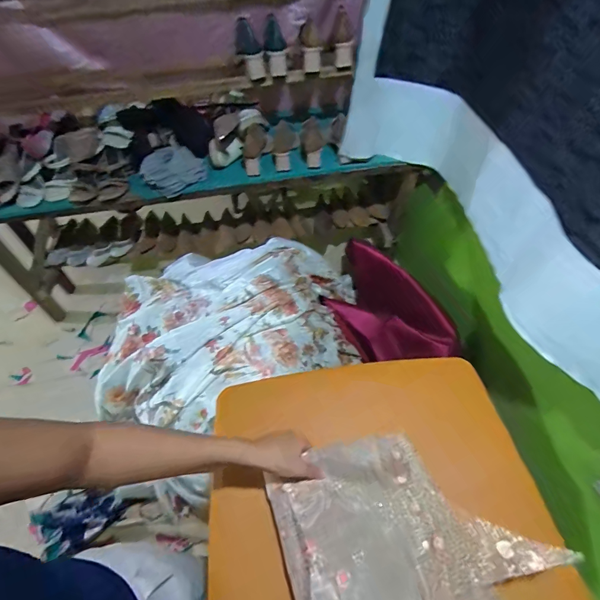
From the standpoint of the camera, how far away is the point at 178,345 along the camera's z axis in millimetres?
794

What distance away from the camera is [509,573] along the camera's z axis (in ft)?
1.276

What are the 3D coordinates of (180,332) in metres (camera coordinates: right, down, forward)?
(-0.271, 0.073, 0.800)

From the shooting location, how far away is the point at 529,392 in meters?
1.071

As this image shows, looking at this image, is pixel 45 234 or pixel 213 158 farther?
pixel 45 234

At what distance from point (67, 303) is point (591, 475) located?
2008 millimetres

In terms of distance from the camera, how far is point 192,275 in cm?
94.3

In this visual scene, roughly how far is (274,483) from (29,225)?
1.359m

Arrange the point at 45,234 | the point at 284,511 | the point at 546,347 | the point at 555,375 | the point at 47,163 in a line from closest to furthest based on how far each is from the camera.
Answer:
1. the point at 284,511
2. the point at 546,347
3. the point at 555,375
4. the point at 47,163
5. the point at 45,234

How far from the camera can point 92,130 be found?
1198 mm

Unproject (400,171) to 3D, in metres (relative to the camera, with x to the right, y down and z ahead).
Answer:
(0.352, -0.452, 1.233)

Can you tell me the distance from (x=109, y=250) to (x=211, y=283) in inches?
35.13

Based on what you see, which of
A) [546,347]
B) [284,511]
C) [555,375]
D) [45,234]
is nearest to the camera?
[284,511]

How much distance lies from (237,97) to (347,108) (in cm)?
41.5

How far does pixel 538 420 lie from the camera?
1.035 meters

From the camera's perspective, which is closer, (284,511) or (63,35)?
(284,511)

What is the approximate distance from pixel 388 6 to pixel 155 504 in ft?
5.413

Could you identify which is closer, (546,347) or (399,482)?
(399,482)

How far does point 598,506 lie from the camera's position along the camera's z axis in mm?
855

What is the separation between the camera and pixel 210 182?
3.869ft

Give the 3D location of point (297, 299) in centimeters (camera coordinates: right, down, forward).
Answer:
(-0.6, -0.1, 94.5)

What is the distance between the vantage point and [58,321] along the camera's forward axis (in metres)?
1.658

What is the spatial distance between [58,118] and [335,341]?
3.881 ft
